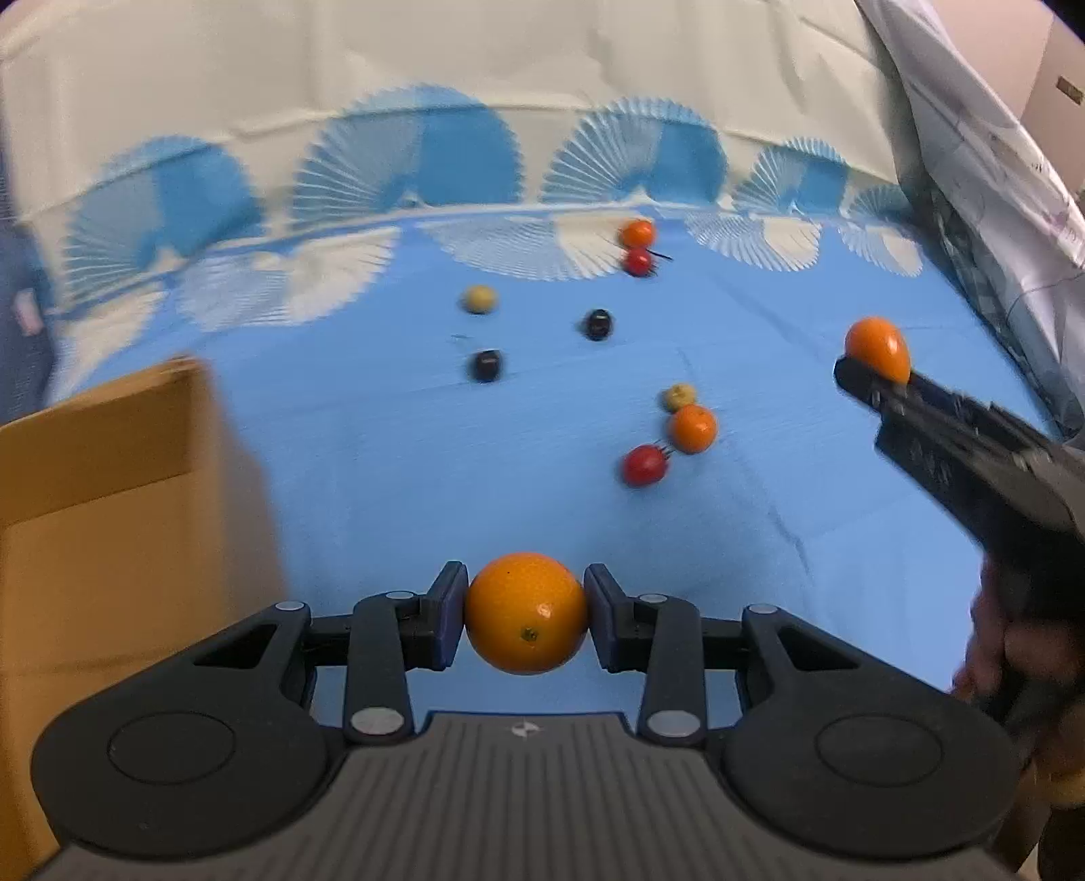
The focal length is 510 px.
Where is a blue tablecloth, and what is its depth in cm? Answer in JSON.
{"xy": [380, 475], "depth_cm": 36.7}
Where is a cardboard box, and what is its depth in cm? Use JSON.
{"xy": [109, 516], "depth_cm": 28.4}
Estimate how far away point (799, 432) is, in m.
0.421
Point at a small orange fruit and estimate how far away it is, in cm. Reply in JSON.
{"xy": [692, 427], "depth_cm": 38.7}
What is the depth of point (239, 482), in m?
0.265
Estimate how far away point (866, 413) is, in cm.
44.3
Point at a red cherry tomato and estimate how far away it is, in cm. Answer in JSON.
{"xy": [643, 465], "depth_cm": 36.9}
